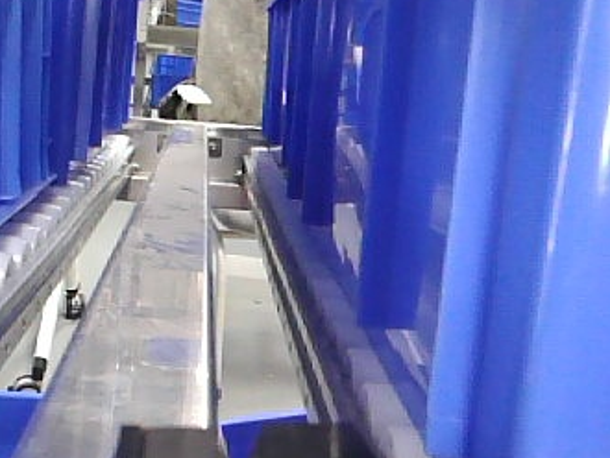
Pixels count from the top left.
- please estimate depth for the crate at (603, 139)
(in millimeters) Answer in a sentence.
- The camera sees the crate at (603, 139) at a depth of 191 millimeters.
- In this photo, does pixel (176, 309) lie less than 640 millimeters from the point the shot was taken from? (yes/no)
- yes
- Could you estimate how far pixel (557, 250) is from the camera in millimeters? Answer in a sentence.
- The estimated depth of pixel (557, 250) from the camera is 197 millimeters.
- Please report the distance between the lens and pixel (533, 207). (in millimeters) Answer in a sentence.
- The camera's distance to pixel (533, 207) comes out to 204 millimeters.
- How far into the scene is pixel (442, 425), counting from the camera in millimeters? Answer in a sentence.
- Pixel (442, 425) lies at roughly 242 millimeters from the camera.
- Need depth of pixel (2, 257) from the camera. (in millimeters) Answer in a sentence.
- In this image, the depth of pixel (2, 257) is roughly 444 millimeters.
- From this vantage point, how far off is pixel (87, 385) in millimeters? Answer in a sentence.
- Pixel (87, 385) appears at a camera distance of 232 millimeters.
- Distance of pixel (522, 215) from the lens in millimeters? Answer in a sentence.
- Looking through the camera, pixel (522, 215) is about 209 millimeters away.
